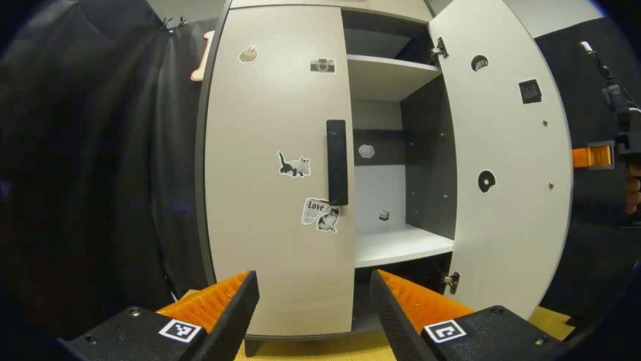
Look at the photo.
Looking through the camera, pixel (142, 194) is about 66 centimeters away.
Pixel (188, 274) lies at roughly 75 centimeters from the camera.
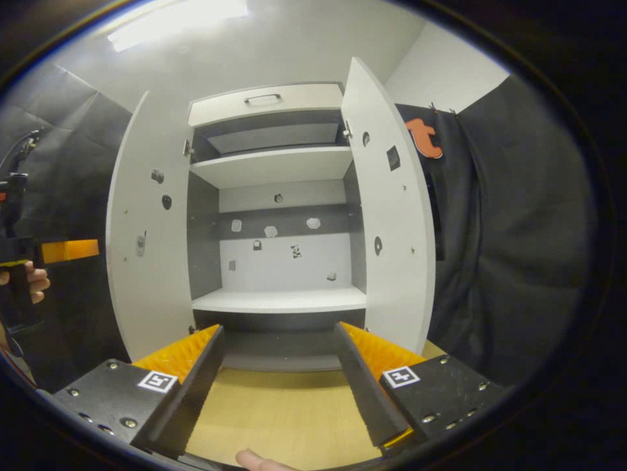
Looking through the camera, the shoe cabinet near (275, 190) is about 79 centimeters away.
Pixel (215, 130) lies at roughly 55 centimeters from the camera.
